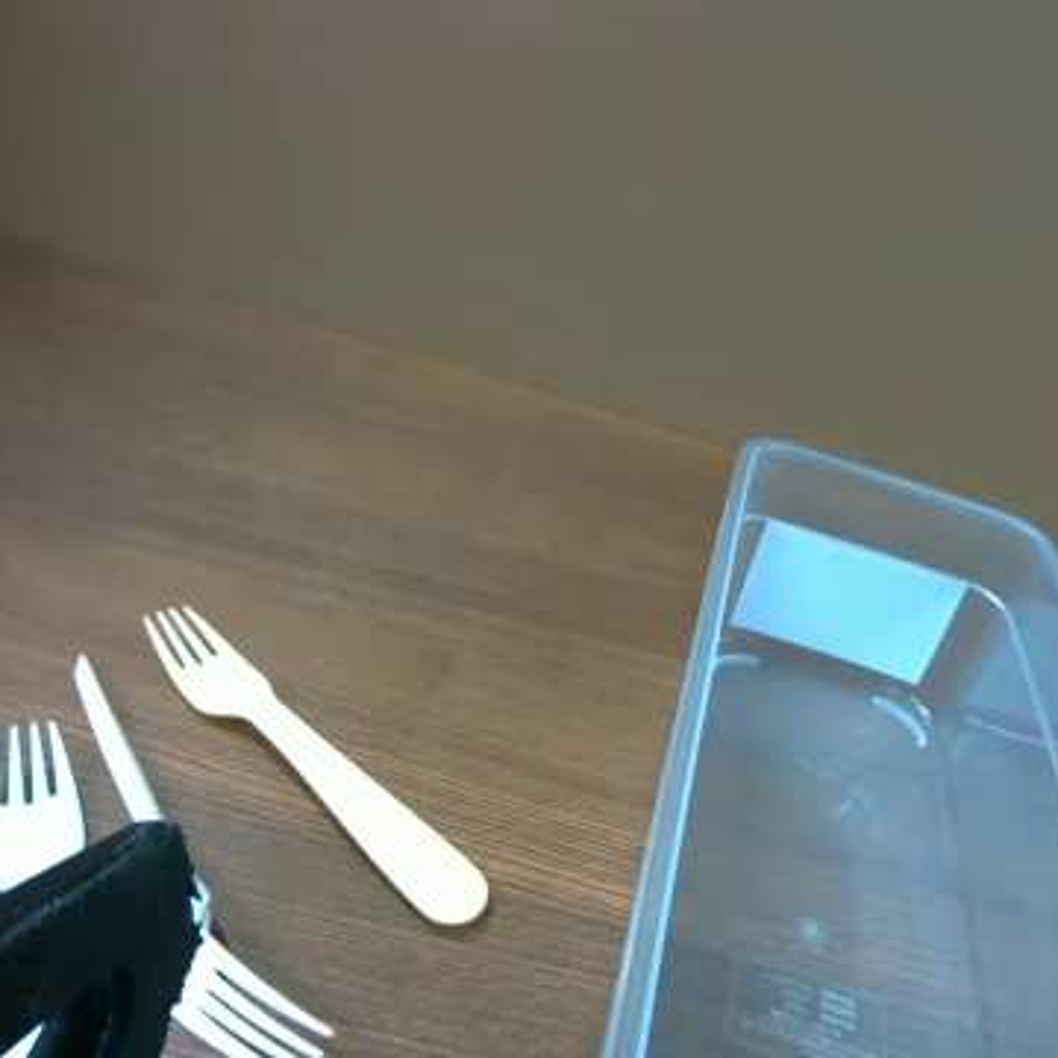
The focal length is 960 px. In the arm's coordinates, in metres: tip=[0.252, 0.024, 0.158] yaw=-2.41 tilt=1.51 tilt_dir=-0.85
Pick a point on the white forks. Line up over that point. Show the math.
White forks: pixel (22, 809)
Going straight down, the gripper lands: below the picture
Gap right in the picture ~ -0.141 m
Gap up in the picture ~ 0.128 m
Picture right, in the arm's axes = (cos(yaw), sin(yaw)) = (cos(-2.41), sin(-2.41)) = (-0.744, -0.668)
Picture up, in the arm's axes = (-sin(yaw), cos(yaw)) = (0.668, -0.744)
Move = gap right * picture right + gap up * picture up = -0.141 * (-0.744, -0.668) + 0.128 * (0.668, -0.744) = (0.190, -0.001) m
Target = tip + move = (0.252, 0.024) + (0.190, -0.001) = (0.442, 0.023) m
Length of the move = sqrt(0.190**2 + (-0.001)**2) = 0.190 m
Lined up before moving (within 0.02 m)? 0.190 >= 0.02, so no
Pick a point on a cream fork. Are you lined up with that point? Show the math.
Cream fork: pixel (315, 771)
Going straight down, the gripper lands: below the picture
Gap right in the picture ~ -0.067 m
Gap up in the picture ~ 0.162 m
Picture right, in the arm's axes = (cos(yaw), sin(yaw)) = (cos(-2.41), sin(-2.41)) = (-0.744, -0.668)
Picture up, in the arm's axes = (-sin(yaw), cos(yaw)) = (0.668, -0.744)
Move = gap right * picture right + gap up * picture up = -0.067 * (-0.744, -0.668) + 0.162 * (0.668, -0.744) = (0.158, -0.076) m
Target = tip + move = (0.252, 0.024) + (0.158, -0.076) = (0.410, -0.052) m
Length of the move = sqrt(0.158**2 + (-0.076)**2) = 0.175 m
Lined up (within 0.02 m)? 0.175 >= 0.02, so no
